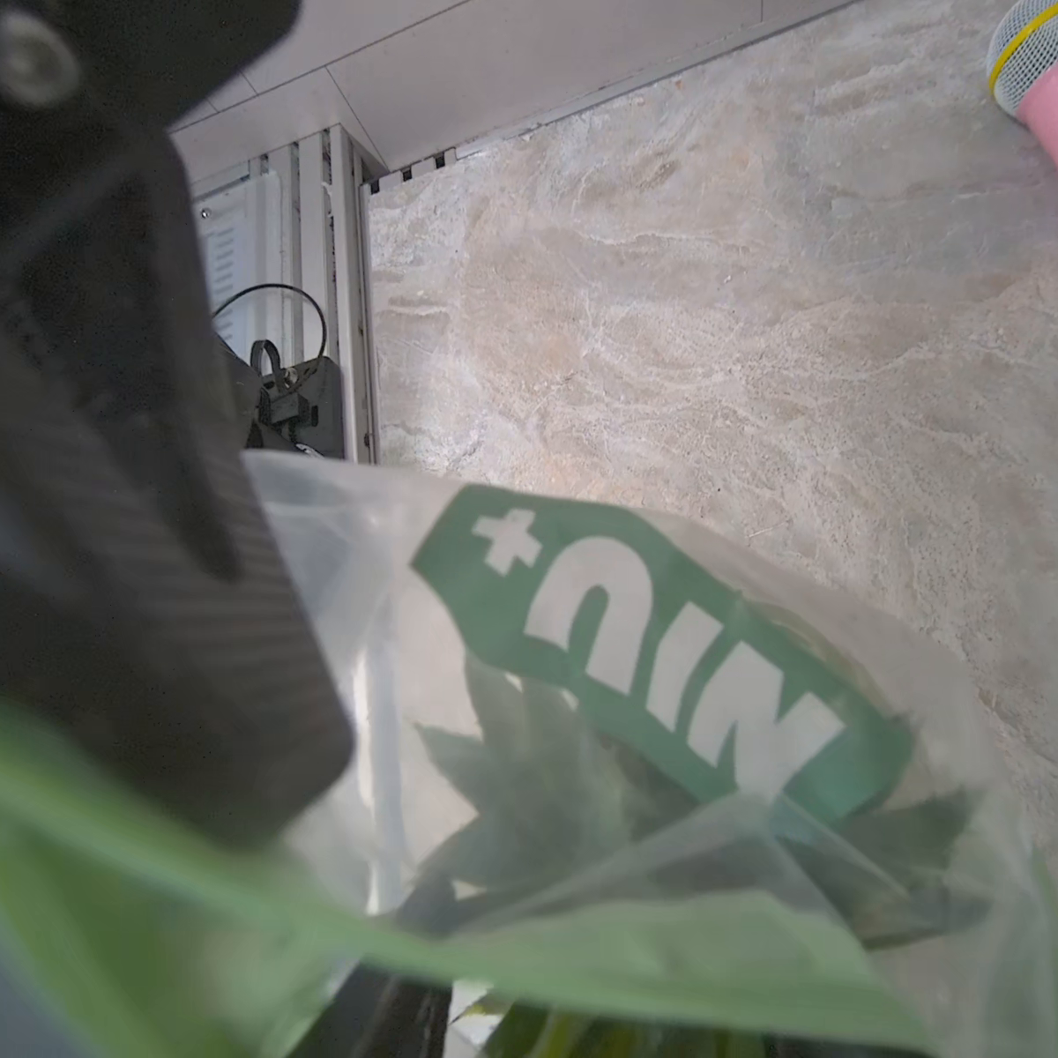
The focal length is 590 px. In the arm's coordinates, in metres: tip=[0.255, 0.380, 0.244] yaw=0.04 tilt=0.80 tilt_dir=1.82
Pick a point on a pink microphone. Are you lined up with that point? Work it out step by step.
Pink microphone: pixel (1047, 78)
Going straight down, the gripper lands at: (605, 900)
Offset right in the image ~ 0.204 m
Offset up in the image ~ 0.349 m
Image right, in the arm's axes = (cos(yaw), sin(yaw)) = (cos(0.04), sin(0.04)) = (0.999, 0.040)
Image up, in the arm's axes = (-sin(yaw), cos(yaw)) = (-0.040, 0.999)
Move = offset right * image right + offset up * image up = 0.204 * (0.999, 0.040) + 0.349 * (-0.040, 0.999) = (0.190, 0.357) m
Target = tip + move = (0.255, 0.380) + (0.190, 0.357) = (0.445, 0.737) m
Length of the move = sqrt(0.190**2 + 0.357**2) = 0.404 m
Lined up (within 0.02 m)? 0.404 >= 0.02, so no
